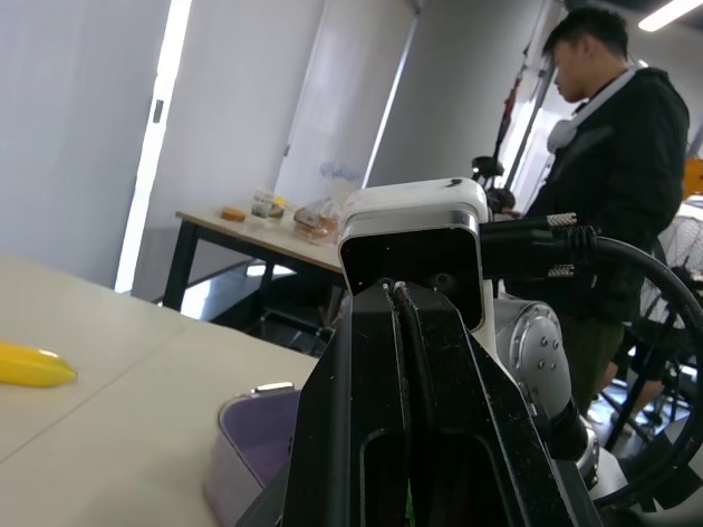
Please tell me the depth of the person at [619, 163] as seen from the camera.
A. 45.2 cm
B. 95.1 cm
-> B. 95.1 cm
Please tell me the depth of point [109, 384] as seen from the camera.
A. 28.9 cm
B. 44.3 cm
-> B. 44.3 cm
Please tell me the depth of point [66, 165] as seen from the camera.
A. 96.0 cm
B. 67.0 cm
C. 46.8 cm
-> A. 96.0 cm
Please tell me the depth of point [546, 223] as seen from the camera.
A. 7.2 cm
B. 26.1 cm
C. 3.8 cm
D. 13.7 cm
-> D. 13.7 cm
Please tell me the depth of point [511, 233] as seen from the camera.
A. 23.3 cm
B. 66.7 cm
C. 39.4 cm
D. 13.7 cm
-> D. 13.7 cm
